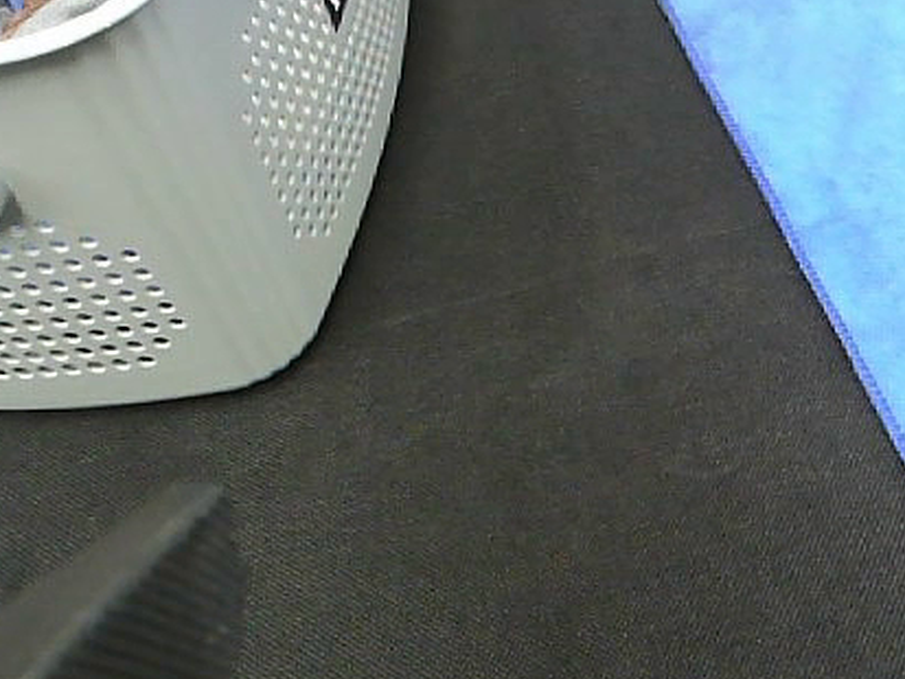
* **side shift to align with the basket @ (167,217):** 137 mm left
